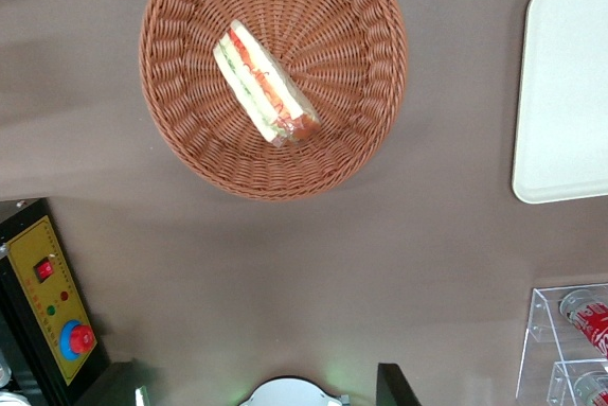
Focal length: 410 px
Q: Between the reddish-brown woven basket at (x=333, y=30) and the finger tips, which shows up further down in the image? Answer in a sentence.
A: The finger tips are further down in the image.
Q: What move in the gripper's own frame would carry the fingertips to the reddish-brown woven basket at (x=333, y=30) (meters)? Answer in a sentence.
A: I can touch the reddish-brown woven basket with my fingertips by moving 0.063 m right, 0.233 m up and 0.341 m forward.
